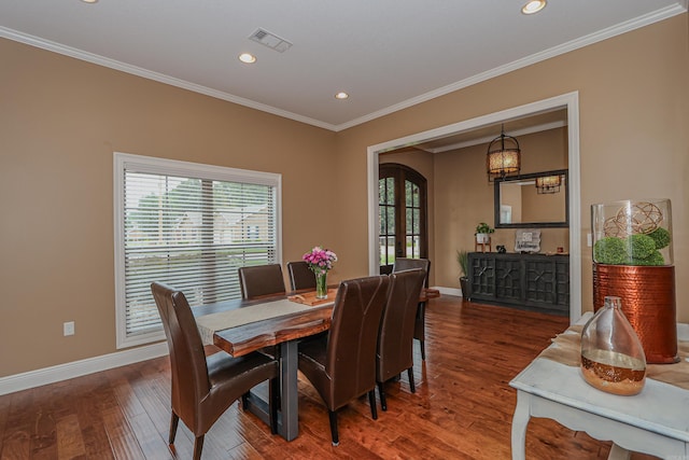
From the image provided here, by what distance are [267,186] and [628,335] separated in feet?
13.0

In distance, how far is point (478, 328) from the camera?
4.30 meters

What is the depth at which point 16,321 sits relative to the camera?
2713mm

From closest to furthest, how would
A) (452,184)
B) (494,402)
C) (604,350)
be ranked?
(604,350)
(494,402)
(452,184)

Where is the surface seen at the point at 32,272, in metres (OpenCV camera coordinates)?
(-2.63, 0.35, 2.78)

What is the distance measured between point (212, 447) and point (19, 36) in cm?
352

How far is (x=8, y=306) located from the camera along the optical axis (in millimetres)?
2676

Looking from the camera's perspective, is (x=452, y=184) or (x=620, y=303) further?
(x=452, y=184)

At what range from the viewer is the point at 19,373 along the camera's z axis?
8.91ft

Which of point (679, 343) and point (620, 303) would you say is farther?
point (679, 343)

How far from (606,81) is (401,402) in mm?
3124

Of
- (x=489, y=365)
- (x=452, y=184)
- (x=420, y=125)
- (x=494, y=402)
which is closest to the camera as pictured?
(x=494, y=402)

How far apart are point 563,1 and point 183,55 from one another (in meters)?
3.14

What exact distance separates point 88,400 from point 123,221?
156cm

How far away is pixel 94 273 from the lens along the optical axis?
306 cm

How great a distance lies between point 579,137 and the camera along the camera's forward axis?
290 centimetres

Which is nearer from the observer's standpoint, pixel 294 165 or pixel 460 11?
pixel 460 11

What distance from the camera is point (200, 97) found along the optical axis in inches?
148

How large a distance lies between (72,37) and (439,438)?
13.5 feet

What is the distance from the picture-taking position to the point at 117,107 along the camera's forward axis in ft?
10.5

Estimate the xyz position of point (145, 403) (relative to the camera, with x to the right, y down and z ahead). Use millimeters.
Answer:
(-1502, 1311, 2486)

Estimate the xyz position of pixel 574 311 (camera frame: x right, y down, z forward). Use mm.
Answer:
(2033, 724, 2908)

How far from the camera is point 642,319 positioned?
121 cm
